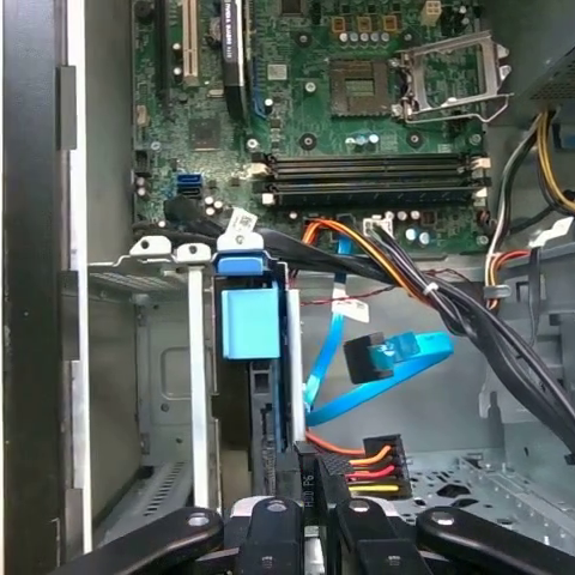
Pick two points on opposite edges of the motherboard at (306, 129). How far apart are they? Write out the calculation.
Physical span ≈ 24.2 cm
Edge pixels: (134, 129), (482, 129)
Span in the image = 482 - 134 = 348 px
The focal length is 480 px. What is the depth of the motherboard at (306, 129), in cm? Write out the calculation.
Depth = focal length · physical span / span in the image = 480 · 24.2 / 348 = 33.4 cm
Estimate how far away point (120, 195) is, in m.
0.291
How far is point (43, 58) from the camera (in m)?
0.168
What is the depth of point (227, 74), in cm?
26.2
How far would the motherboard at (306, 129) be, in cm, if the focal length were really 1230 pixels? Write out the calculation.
Depth = focal length · physical span / span in the image = 1230 · 24.2 / 348 = 85.5 cm
